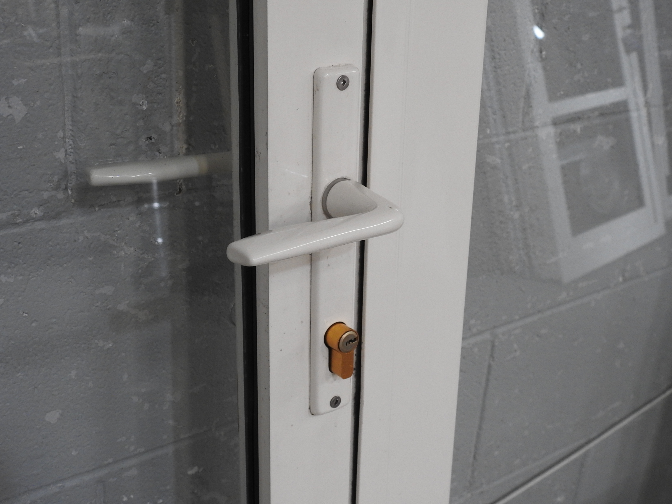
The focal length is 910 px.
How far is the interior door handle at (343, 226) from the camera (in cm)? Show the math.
Edges: (226, 254), (399, 209)
Physical size ≈ 10.0 cm
Size in pixels = sqrt((399 - 226)^2 + (254 - 209)^2) = 179 px
Distance from the camera = focal length * physical size / size in pixels = 910 * 10.0 / 179 = 50.8 cm
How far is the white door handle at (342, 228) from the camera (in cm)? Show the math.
Edges: (226, 252), (398, 208)
Physical size ≈ 10.0 cm
Size in pixels = sqrt((398 - 226)^2 + (252 - 208)^2) = 178 px
Distance from the camera = focal length * physical size / size in pixels = 910 * 10.0 / 178 = 51.1 cm
